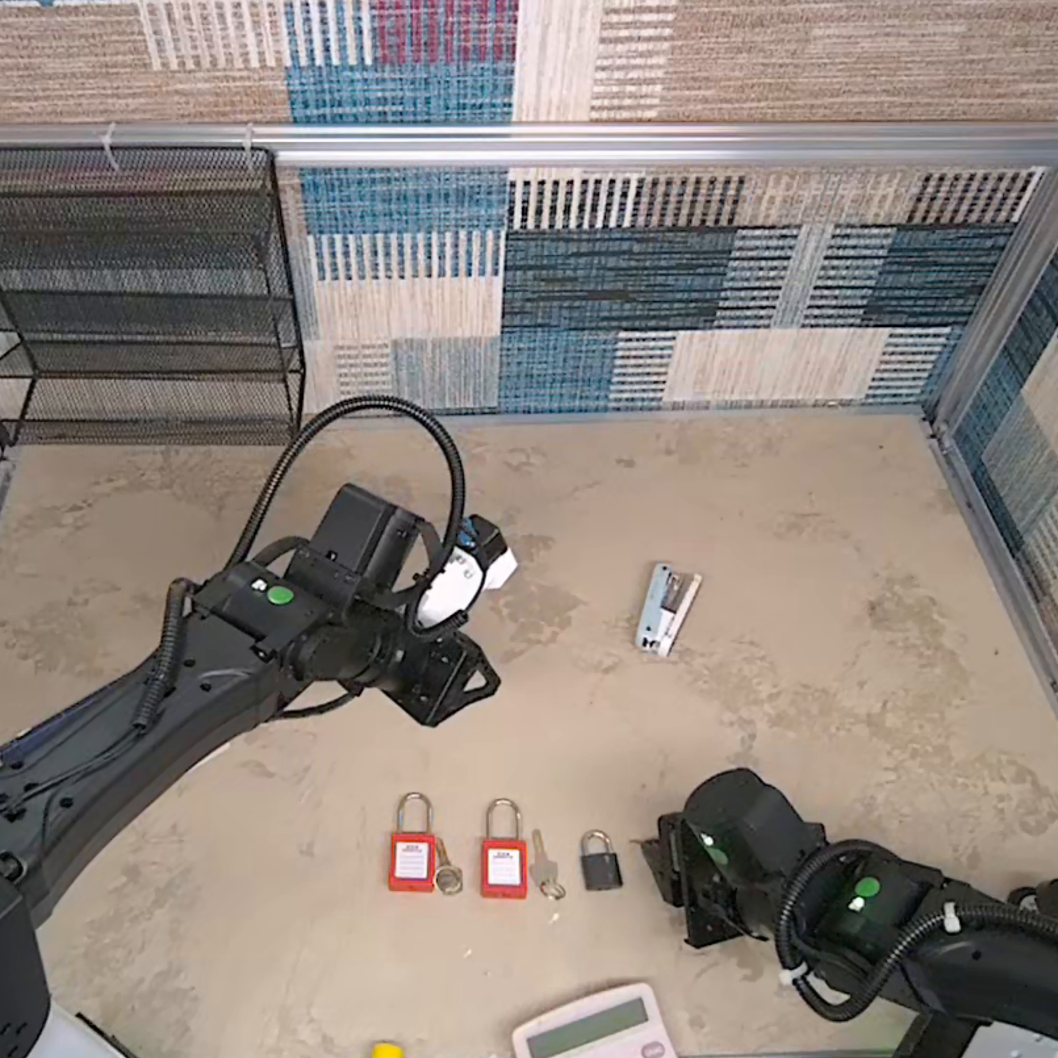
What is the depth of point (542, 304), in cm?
116.0
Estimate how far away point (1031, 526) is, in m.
1.124
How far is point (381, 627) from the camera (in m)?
0.681
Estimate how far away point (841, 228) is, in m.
1.097
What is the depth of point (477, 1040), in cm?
78.6
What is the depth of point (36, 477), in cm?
119.6
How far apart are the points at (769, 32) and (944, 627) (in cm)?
61.8
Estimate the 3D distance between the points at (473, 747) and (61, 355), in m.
0.672
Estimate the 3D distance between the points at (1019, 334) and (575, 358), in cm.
50.3
